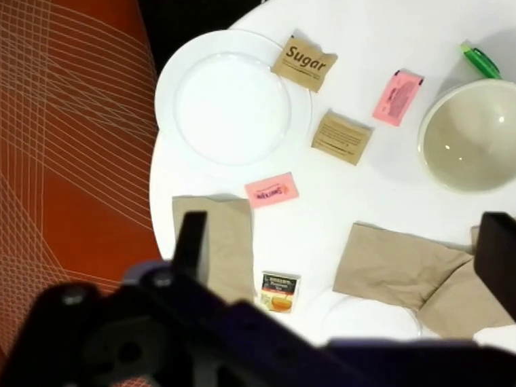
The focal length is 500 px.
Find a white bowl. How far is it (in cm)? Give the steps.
Position in the image: (482, 138)
Edge pixels: (459, 87), (507, 183)
Apparent span = sqrt((507 - 459)^2 + (183 - 87)^2) = 107 px
Real span ≈ 12.1 cm
Distance = focal length * real span / apparent span = 500 * 12.1 / 107 = 56.5 cm
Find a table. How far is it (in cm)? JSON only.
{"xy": [386, 15], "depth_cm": 53.8}
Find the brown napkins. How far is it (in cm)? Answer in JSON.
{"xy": [400, 263], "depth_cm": 67.2}
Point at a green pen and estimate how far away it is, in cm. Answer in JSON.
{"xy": [482, 61], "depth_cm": 54.8}
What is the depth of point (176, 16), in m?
1.226
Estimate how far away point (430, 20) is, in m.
0.540
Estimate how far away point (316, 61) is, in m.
0.553
